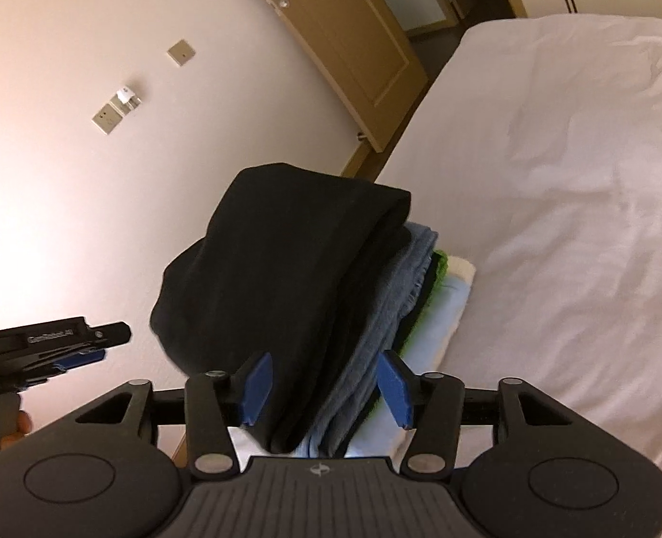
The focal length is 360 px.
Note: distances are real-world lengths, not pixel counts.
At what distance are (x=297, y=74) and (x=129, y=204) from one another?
953 mm

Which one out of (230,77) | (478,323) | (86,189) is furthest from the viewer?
(230,77)

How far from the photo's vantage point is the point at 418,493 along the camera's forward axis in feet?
0.162

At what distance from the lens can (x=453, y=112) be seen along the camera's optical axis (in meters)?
0.676

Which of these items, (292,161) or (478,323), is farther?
(292,161)

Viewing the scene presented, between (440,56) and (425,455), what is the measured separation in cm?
279.3

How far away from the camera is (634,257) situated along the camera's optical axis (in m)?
0.326

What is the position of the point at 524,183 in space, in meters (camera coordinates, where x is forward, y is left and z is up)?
(0.471, -0.289, 0.130)

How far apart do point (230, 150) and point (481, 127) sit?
100.9 centimetres

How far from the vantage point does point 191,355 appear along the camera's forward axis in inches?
12.06

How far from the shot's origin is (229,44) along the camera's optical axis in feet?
3.976

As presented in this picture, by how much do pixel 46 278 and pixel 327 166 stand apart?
1.323 meters

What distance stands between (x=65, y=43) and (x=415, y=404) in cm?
139.2

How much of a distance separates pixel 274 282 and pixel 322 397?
3.90 inches

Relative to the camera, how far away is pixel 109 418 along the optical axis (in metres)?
0.073

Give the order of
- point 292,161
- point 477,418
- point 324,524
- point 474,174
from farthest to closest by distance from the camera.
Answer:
point 292,161, point 474,174, point 477,418, point 324,524

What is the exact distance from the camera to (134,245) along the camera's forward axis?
110.1cm

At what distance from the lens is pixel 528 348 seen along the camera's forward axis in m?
0.365

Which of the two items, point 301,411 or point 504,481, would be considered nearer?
point 504,481

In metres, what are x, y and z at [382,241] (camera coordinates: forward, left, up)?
(0.268, -0.039, 0.021)

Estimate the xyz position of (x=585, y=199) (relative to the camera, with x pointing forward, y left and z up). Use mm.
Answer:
(393, -346, 98)

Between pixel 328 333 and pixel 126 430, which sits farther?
pixel 328 333

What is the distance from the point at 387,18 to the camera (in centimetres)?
172.2
